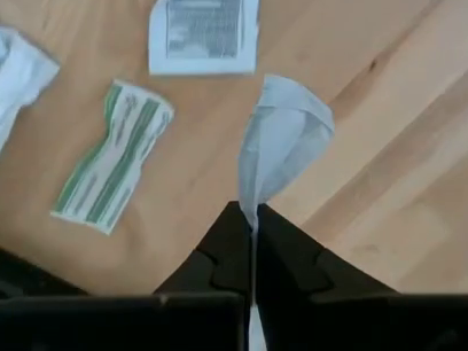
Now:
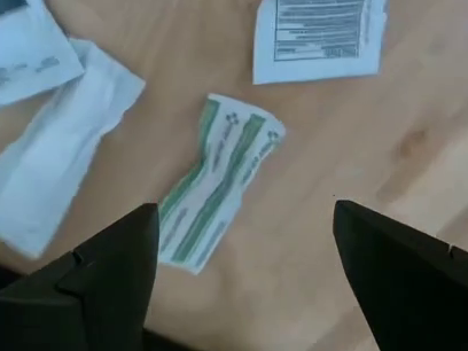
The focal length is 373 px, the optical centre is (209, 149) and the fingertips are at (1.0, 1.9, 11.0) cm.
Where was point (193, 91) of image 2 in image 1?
[100, 76]
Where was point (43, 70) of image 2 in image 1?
out of view
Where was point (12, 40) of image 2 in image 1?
out of view
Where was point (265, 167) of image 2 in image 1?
[160, 144]
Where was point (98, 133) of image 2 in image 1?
[18, 105]
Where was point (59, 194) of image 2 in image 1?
out of view
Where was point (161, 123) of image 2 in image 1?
[73, 101]
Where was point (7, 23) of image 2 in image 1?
out of view
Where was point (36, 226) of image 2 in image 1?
out of view
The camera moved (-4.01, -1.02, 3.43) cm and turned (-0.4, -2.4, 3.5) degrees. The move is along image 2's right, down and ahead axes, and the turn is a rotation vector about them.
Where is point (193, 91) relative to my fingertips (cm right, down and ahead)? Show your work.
Match in image 1: (100, 76)
Lens distortion: small
Corrected for the turn = (100, 76) rotated by (0.4, 2.4, -3.5) degrees = (112, 80)
Parallax in x = 112 − 193 = -81 px
Pixels from centre = 112 − 209 = -97 px
Depth = (focal length × move right − pixels from centre × move ahead) / parallax = (373 × (-4.01) − (-97) × 3.43) / (-81) = (-1495.73 − (-332.71)) / (-81) = -1163.02 / (-81) = 14.4 cm
Right of the camera = (x − centre x) × depth / focal length = (193 − 209) × 14.4 / 373 = -0.6 cm
Down from the camera = (y − centre y) × depth / focal length = (91 − 149) × 14.4 / 373 = -2.2 cm
From the fingertips = (right, down, depth) − fingertips = (-0.6, -2.2, 14.4) − (1.0, 1.9, 11.0) = (-1.6, -4.1, 3.4) cm
Between the fingers? no
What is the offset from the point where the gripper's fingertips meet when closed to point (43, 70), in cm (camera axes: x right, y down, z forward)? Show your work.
Match in image 1: out of view, so can't triangulate
Depth ≈ 12.5 cm
Right of the camera = (x − centre x) × depth / focal length = (43 − 209) × 12.5 / 373 = -5.6 cm
Down from the camera = (y − centre y) × depth / focal length = (70 − 149) × 12.5 / 373 = -2.6 cm
From the fingertips = (right, down, depth) − fingertips = (-5.6, -2.6, 12.5) − (1.0, 1.9, 11.0) = (-6.6, -4.5, 1.5) cm
Between the fingers? no
